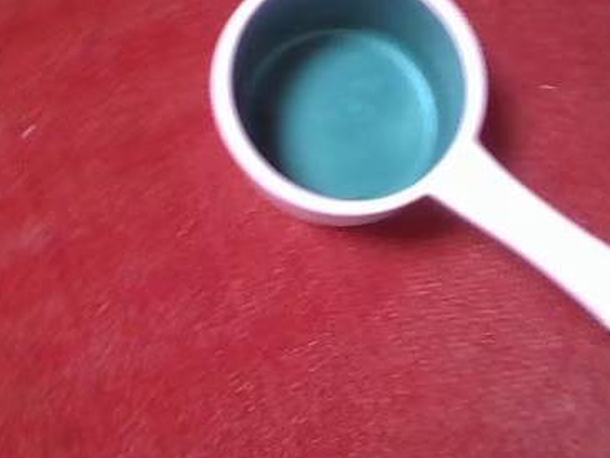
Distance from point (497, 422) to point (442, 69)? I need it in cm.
13
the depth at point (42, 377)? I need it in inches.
15
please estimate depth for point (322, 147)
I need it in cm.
39
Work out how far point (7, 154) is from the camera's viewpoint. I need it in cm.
39
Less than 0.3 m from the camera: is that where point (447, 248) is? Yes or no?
no
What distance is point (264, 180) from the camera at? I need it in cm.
33
